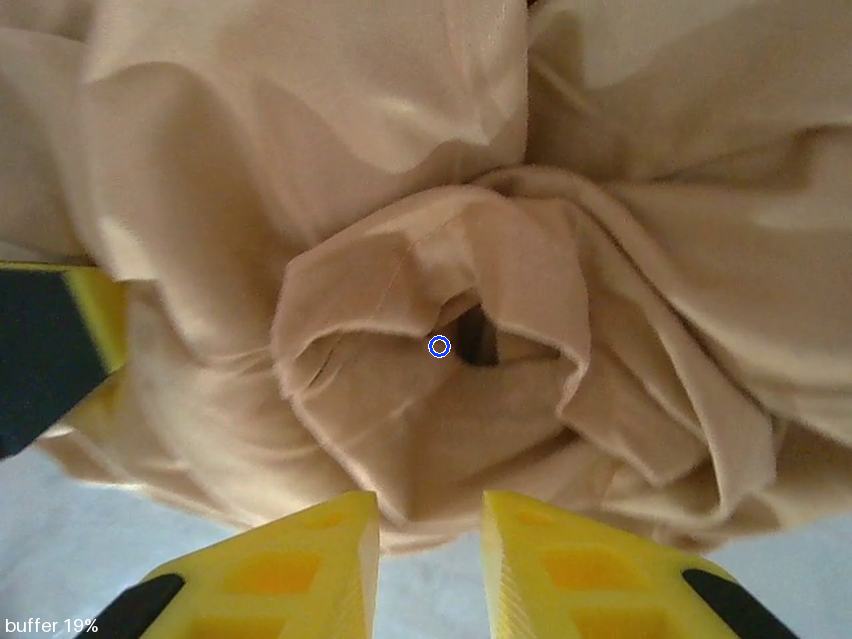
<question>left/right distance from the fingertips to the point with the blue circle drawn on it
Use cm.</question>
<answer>Right by 0.3 centimetres</answer>
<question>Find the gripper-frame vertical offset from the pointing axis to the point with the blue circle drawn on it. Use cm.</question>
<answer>Up by 0.9 centimetres</answer>
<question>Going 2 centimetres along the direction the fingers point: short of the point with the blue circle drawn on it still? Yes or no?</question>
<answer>Yes</answer>
